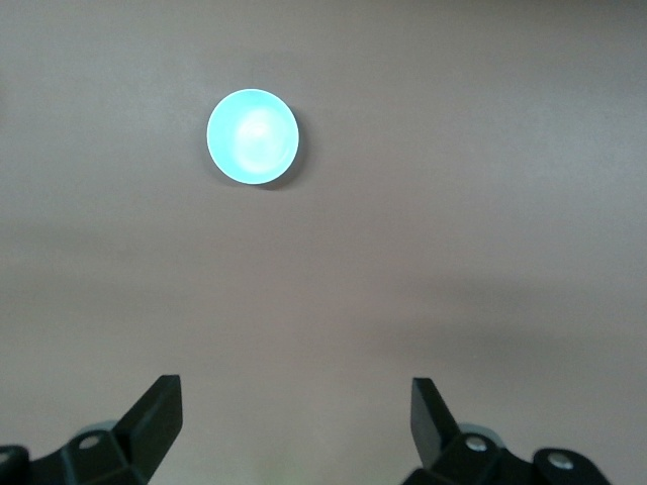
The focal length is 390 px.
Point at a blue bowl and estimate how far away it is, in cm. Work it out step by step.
Pixel: (253, 136)
Endpoints: (253, 89), (253, 184)
Span in pixels = 184 − 89 = 95 px
True span ≈ 12.2 cm
Distance = focal length × true span / span in pixels = 390 × 12.2 / 95 = 50.1 cm
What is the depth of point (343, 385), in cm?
60.4
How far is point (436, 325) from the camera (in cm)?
58.3
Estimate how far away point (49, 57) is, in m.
0.534
